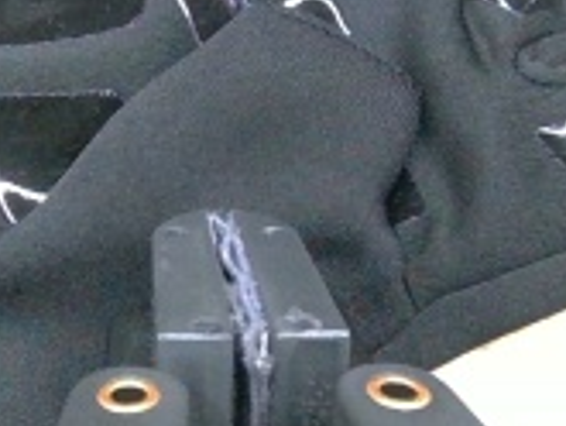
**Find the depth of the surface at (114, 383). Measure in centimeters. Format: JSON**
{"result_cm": 7.0}

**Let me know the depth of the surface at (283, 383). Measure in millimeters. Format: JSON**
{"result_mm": 76}

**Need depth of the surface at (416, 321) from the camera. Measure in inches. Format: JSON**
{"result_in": 6.5}

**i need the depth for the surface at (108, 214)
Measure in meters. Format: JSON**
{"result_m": 0.138}

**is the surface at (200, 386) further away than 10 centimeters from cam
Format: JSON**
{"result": false}

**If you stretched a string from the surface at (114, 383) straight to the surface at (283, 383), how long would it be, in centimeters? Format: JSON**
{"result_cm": 1.7}

